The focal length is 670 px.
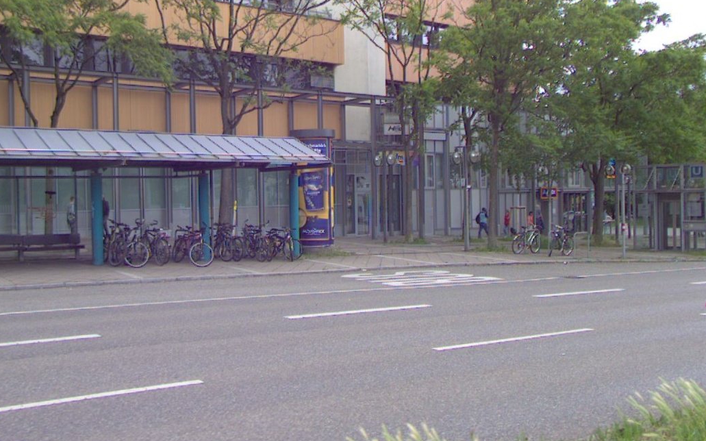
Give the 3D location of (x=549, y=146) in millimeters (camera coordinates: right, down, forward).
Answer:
(7195, -2678, 26545)

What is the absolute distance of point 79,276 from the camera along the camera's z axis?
46.7 ft

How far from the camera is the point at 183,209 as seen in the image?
96.7 feet

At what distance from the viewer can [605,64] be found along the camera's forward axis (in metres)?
31.5

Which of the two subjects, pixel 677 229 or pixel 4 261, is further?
pixel 677 229

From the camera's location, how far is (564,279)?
16.7m

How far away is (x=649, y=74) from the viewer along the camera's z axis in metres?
31.6

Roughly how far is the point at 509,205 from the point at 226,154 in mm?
29667

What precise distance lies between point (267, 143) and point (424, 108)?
543 inches

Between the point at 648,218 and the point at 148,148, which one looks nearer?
the point at 148,148

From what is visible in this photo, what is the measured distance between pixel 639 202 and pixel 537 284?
55.4 feet

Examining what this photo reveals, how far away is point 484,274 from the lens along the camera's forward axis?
18.3 metres

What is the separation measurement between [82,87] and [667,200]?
80.1ft

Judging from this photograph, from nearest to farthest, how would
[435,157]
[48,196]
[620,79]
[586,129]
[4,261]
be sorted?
[4,261], [48,196], [586,129], [620,79], [435,157]

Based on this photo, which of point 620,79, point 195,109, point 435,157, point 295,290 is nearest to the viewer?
point 295,290

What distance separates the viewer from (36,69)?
25.0 m

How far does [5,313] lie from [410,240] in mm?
21535

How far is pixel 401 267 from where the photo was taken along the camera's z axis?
63.1 ft

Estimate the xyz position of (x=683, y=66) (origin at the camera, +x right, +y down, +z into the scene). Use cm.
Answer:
(1444, -664, 3239)

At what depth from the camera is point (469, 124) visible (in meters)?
35.1

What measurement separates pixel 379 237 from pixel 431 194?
1083 centimetres

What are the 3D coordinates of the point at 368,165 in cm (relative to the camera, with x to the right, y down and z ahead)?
(70, -259, 3349)

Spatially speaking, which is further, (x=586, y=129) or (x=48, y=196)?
(x=586, y=129)
